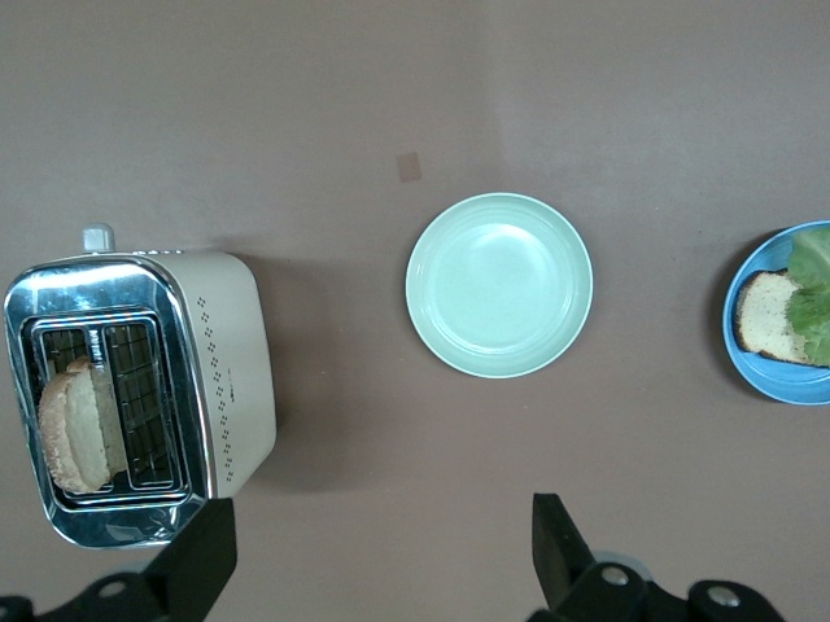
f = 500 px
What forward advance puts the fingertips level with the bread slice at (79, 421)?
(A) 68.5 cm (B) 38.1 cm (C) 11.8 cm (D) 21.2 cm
D
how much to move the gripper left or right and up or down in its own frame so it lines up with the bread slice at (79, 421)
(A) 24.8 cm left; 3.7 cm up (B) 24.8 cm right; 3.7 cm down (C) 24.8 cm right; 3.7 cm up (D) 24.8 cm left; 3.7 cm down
D
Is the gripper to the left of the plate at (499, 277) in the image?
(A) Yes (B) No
A
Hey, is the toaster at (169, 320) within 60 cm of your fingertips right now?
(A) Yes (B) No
A
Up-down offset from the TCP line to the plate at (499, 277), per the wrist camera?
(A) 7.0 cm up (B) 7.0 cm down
A
